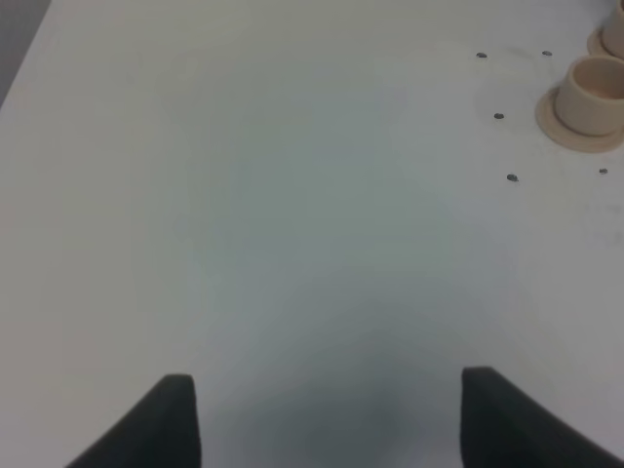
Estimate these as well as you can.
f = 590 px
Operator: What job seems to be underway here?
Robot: It isn't clear, as the gripper isn't visibly holding anything, though it may be about to handle the cups on the table.
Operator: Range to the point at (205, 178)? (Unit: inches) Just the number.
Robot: 14.8
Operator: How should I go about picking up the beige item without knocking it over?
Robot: Grip it gently by its sides and lift it straight up, keeping it level.
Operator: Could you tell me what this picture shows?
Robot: A pale, slightly shiny tabletop is mostly bare, with a beige cup on a round saucer-like base and part of a similar one near the upper right, a few small dark spots around them, and two dark gripper fingers at the bottom edge.
